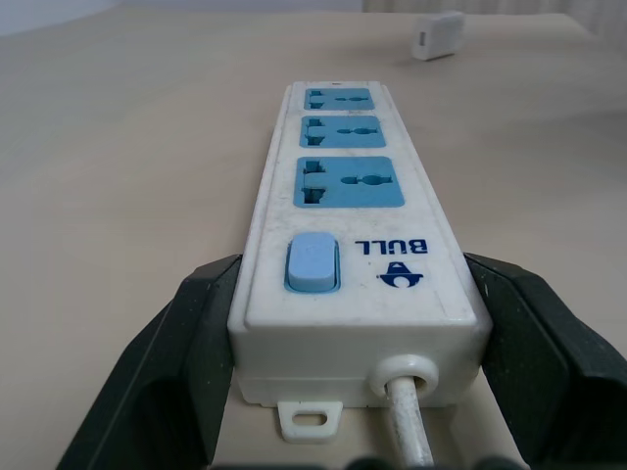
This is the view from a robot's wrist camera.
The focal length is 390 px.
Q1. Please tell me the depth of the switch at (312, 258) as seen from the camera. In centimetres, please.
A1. 8.9 centimetres from the camera.

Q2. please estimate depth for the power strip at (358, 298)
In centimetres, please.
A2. It's 8.4 centimetres away.

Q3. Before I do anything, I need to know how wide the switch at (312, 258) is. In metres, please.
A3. It measures about 0.011 metres.

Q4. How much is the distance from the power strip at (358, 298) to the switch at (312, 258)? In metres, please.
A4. Around 0.014 metres, point to point.

